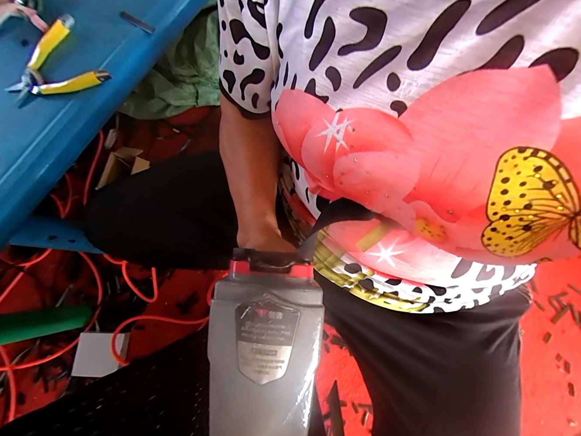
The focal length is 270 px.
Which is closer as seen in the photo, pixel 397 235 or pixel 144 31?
pixel 397 235

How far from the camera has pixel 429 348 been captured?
31.5cm

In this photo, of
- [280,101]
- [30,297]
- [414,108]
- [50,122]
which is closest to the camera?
[414,108]

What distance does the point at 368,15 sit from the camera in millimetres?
155

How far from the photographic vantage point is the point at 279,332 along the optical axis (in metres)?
0.135

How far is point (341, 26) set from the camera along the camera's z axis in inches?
6.58

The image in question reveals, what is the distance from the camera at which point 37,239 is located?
0.436 metres

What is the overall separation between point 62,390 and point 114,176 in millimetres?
605

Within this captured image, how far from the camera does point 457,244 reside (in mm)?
187

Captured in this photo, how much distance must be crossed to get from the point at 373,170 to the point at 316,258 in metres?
0.160

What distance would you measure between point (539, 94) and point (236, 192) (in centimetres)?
25.5

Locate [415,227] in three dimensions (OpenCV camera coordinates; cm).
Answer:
(9.4, 0.8, 20.1)

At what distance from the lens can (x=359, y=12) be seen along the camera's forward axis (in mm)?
157

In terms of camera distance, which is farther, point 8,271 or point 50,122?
point 8,271

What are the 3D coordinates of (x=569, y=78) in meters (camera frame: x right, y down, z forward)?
(0.120, -0.060, 0.115)

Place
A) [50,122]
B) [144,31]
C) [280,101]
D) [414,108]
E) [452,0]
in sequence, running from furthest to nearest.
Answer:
[144,31], [50,122], [280,101], [414,108], [452,0]

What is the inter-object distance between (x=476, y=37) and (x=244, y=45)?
7.18 inches

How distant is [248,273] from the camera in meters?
0.145

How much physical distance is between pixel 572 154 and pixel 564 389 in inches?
36.90

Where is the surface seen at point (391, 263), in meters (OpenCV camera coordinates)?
(0.097, 0.043, 0.256)

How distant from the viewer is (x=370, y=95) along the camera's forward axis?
169 millimetres

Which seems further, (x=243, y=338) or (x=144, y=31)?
(x=144, y=31)

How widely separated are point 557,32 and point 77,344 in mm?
989
